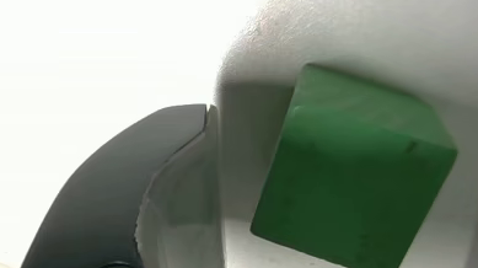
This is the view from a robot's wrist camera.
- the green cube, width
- Approx. 3.9cm.
